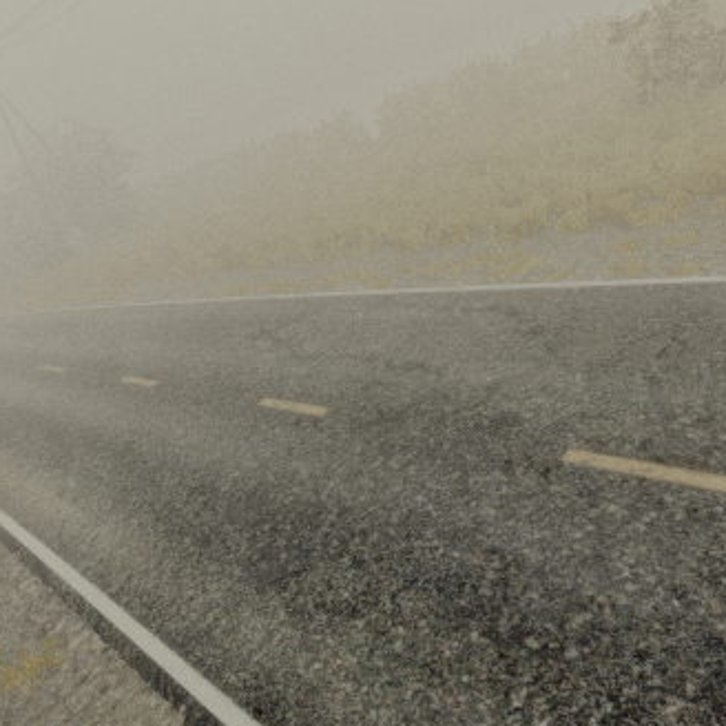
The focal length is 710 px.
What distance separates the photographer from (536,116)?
20888 mm

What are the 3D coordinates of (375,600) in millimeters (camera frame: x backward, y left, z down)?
(-6582, -37, 2027)

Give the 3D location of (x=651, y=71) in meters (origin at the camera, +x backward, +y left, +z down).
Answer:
(-17.26, -6.58, -6.89)

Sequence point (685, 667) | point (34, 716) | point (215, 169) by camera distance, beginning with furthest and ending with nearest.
point (215, 169), point (34, 716), point (685, 667)

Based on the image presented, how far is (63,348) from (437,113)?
16688 mm

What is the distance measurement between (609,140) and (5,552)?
14.2m

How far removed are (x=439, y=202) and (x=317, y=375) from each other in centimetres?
654

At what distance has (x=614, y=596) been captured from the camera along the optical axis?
577cm

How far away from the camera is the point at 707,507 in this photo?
6172 millimetres

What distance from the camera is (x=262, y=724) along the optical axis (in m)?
5.95

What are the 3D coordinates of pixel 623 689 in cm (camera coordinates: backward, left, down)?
(-518, -158, 203)

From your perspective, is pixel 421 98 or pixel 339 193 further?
pixel 421 98

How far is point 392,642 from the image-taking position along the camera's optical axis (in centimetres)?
614

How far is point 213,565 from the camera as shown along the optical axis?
7.87 m

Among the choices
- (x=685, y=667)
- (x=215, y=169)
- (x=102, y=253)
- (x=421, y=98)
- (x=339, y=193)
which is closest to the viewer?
(x=685, y=667)

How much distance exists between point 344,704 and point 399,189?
53.6 ft

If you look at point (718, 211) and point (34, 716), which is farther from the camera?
point (718, 211)

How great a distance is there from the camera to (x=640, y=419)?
24.2 feet

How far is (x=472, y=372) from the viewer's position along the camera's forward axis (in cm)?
930

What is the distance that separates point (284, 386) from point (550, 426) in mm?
4516

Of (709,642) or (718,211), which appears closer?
(709,642)
